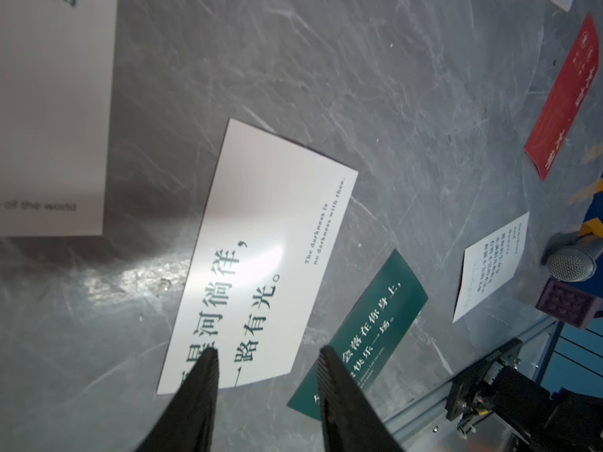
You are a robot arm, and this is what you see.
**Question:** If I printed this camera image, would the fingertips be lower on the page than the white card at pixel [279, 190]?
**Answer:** yes

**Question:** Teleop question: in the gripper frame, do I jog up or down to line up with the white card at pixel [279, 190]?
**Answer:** up

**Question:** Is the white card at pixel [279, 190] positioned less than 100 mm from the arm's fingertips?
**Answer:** yes

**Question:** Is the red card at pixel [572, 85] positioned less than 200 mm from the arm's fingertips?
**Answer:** no

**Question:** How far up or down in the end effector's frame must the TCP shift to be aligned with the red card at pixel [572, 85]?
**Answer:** up by 71 mm

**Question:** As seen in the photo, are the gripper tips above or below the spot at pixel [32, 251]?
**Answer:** below

